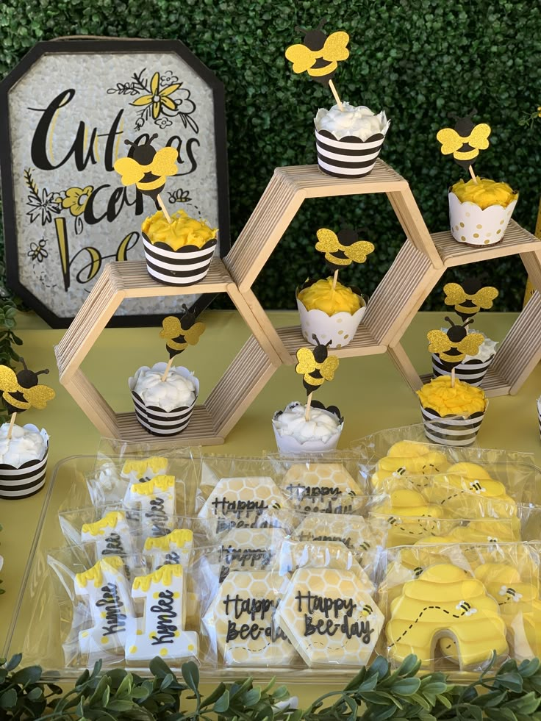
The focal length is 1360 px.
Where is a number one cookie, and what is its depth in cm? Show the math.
Position in the image: (106, 606)
Opposite edges: (106, 558), (106, 650)
Apparent size = 650 - 558 = 92 px
Real size ≈ 7.6 cm
Distance = focal length · real size / apparent size = 1360 · 7.6 / 92 = 112.3 cm
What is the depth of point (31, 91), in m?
1.505
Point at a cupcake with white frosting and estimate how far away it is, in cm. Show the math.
Position in the image: (349, 140)
Opposite edges: (327, 173), (369, 108)
Apparent size = √((369 - 327)² + (173 - 108)²) = 77 px
Real size ≈ 7.3 cm
Distance = focal length · real size / apparent size = 1360 · 7.3 / 77 = 128.9 cm
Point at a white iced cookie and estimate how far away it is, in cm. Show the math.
Position in the image: (330, 617)
Opposite edges: (290, 580), (370, 655)
Apparent size = √((370 - 290)² + (655 - 580)²) = 110 px
Real size ≈ 8.8 cm
Distance = focal length · real size / apparent size = 1360 · 8.8 / 110 = 108.8 cm
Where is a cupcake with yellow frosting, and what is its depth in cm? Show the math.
Position in the image: (330, 294)
Opposite edges: (324, 342), (346, 226)
Apparent size = √((346 - 324)² + (342 - 226)²) = 118 px
Real size ≈ 11.8 cm
Distance = focal length · real size / apparent size = 1360 · 11.8 / 118 = 136.0 cm
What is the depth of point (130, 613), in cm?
112.0
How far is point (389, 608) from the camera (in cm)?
112.8
